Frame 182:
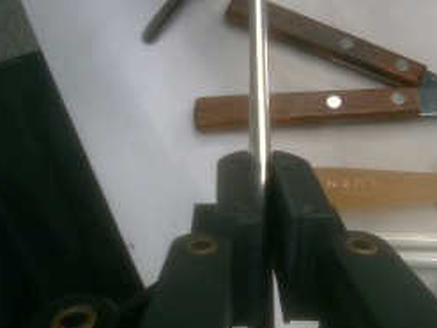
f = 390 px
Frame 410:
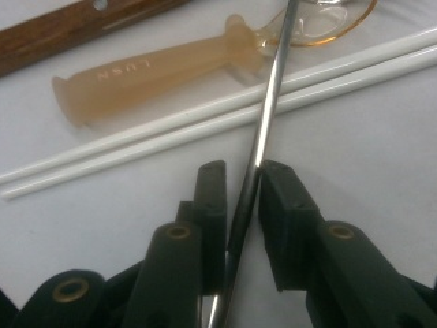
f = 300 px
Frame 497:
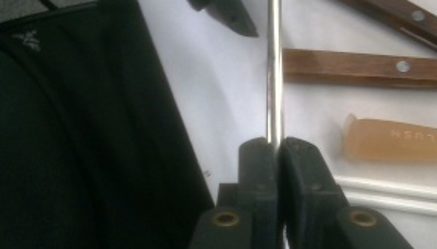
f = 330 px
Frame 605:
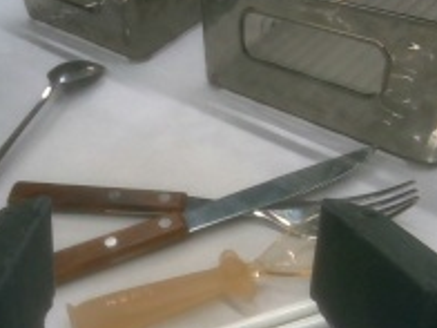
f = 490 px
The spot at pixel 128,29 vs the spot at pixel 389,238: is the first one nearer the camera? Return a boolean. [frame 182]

False

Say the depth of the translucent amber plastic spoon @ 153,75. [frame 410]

4.4 in.

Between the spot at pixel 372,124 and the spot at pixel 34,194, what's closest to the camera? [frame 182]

the spot at pixel 372,124

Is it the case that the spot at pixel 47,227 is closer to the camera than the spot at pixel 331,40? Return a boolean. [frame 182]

False

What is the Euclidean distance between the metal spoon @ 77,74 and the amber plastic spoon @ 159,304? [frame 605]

Close to 7.9 in.

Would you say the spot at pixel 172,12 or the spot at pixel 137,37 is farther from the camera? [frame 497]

I'd go with the spot at pixel 137,37.

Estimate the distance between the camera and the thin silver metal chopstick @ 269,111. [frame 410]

Estimated at 4.7 in.

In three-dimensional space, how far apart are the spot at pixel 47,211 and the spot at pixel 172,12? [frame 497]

Roughly 5.2 in in a straight line.

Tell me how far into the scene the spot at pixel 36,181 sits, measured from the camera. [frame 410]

Somewhere near 4.6 in.

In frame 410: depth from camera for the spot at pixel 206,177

About 3.4 in.

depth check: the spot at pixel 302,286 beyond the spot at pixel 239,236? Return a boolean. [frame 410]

False

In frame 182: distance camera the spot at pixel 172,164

I'd estimate 6.9 in.

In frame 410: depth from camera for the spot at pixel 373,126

4.7 in from the camera.

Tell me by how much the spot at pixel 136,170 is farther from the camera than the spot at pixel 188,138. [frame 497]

Approximately 2.5 in.

